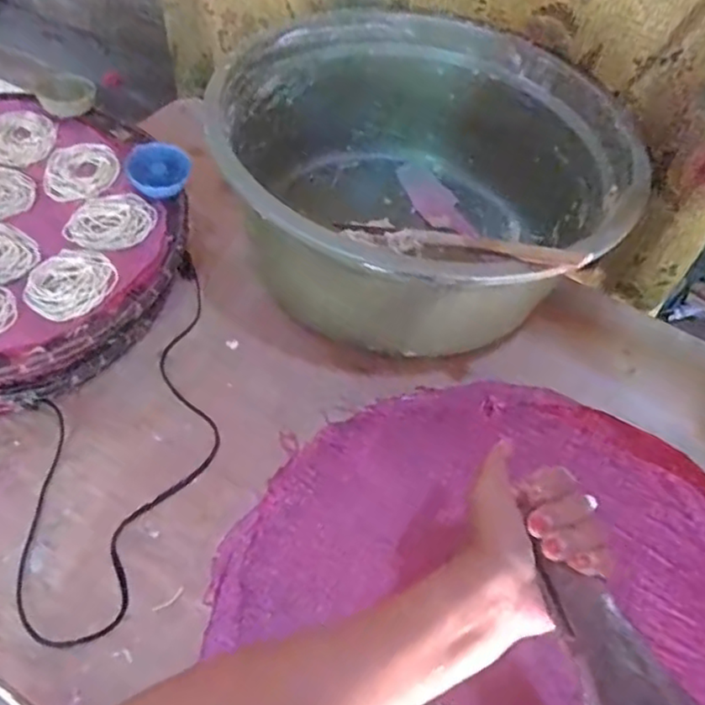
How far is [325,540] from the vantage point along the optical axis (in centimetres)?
53.7

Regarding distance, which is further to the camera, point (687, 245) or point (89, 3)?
point (89, 3)

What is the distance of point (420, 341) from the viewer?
0.643m

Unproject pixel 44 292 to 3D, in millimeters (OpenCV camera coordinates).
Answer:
(-261, -51, 539)

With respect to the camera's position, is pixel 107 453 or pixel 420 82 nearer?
pixel 107 453

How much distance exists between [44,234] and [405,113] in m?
0.471

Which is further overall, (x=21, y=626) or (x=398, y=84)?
(x=398, y=84)

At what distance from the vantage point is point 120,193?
0.625 meters

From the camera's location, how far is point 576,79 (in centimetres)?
71.3

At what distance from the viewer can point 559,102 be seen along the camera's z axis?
73.7 cm

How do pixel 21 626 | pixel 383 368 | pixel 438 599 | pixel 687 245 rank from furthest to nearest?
1. pixel 687 245
2. pixel 383 368
3. pixel 21 626
4. pixel 438 599

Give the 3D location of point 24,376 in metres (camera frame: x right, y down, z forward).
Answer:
(-0.263, 0.019, 0.510)

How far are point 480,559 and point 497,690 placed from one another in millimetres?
145

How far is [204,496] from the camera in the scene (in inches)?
21.39

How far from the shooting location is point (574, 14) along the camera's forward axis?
69.8cm

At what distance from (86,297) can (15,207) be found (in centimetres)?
15.1

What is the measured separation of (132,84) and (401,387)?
3.005 ft

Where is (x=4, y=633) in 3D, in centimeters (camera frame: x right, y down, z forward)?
(-25.0, 20.2, 45.6)

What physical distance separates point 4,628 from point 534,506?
0.379 metres

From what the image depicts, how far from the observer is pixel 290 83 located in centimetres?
74.7

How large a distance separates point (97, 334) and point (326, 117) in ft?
1.408

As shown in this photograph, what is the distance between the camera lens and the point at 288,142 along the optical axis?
0.794m

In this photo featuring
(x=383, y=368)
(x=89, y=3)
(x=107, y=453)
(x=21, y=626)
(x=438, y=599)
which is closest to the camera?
(x=438, y=599)
